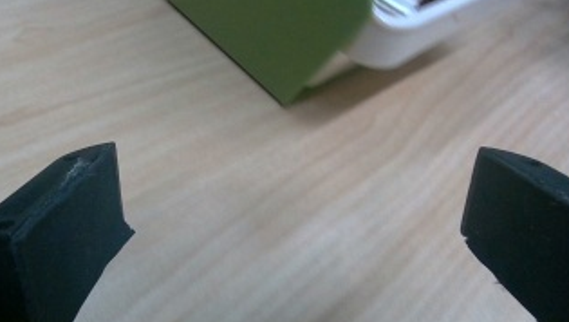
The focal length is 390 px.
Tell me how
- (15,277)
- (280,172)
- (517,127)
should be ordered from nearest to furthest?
(15,277) → (280,172) → (517,127)

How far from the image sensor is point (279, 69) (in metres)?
0.18

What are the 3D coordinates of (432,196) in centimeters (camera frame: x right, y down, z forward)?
(6.4, 1.5, 17.4)

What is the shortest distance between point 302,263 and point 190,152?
0.07m

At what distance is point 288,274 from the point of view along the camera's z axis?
0.14 m

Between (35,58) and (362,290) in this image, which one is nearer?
(362,290)

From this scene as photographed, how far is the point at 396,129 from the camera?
0.649 ft

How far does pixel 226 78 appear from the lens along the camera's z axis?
202 mm

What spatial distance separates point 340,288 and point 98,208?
91 mm

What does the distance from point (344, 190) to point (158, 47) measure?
0.13 m

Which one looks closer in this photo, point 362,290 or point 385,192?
point 362,290

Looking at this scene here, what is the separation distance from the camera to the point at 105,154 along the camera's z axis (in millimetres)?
84

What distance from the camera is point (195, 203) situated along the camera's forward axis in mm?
152

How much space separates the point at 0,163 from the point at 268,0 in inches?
5.03

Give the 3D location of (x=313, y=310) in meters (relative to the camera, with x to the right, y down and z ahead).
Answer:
(0.009, 0.050, 0.134)

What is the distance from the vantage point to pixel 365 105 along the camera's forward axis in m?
0.21

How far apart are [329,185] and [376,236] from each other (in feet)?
0.09

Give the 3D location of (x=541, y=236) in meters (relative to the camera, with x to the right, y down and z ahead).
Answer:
(0.046, 0.013, 0.074)

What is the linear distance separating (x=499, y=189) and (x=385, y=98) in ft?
0.45

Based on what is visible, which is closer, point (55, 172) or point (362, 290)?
point (55, 172)

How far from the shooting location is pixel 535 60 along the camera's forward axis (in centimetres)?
26.2

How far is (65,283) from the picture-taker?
7.0 centimetres

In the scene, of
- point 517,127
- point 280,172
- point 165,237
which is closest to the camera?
point 165,237
